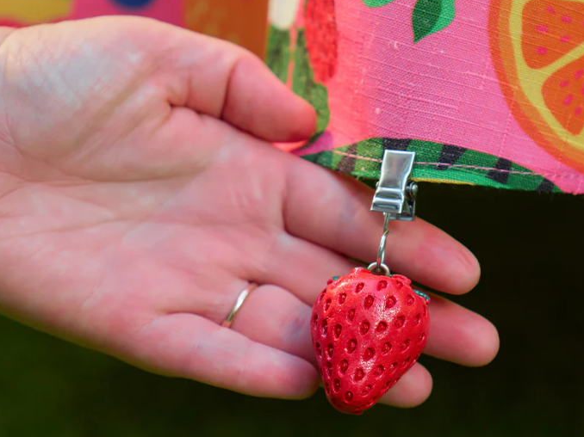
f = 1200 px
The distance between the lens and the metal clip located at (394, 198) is 0.36 metres.
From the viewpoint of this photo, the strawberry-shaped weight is 0.34 metres away.
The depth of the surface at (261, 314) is 0.39 metres.
